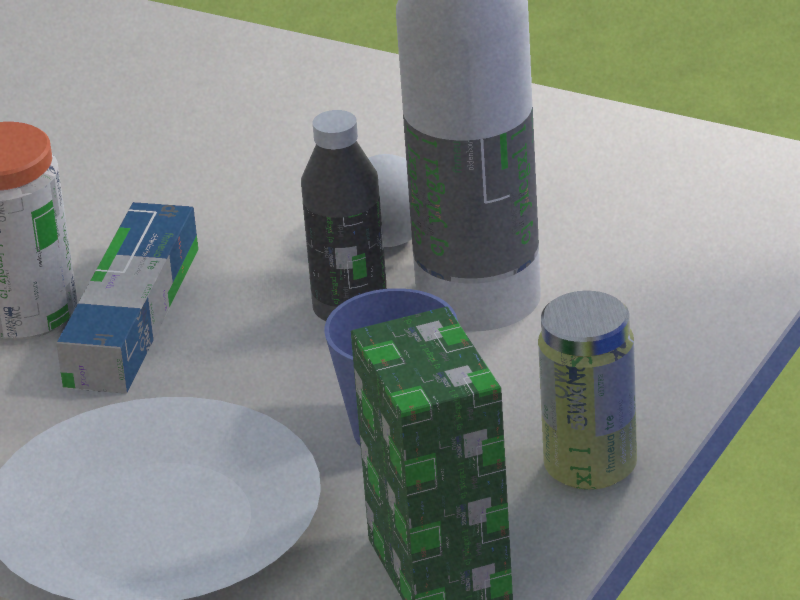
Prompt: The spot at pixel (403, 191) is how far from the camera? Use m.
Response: 2.28 m.

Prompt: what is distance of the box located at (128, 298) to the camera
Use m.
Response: 2.22 m.

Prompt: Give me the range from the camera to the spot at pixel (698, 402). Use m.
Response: 2.14 m.

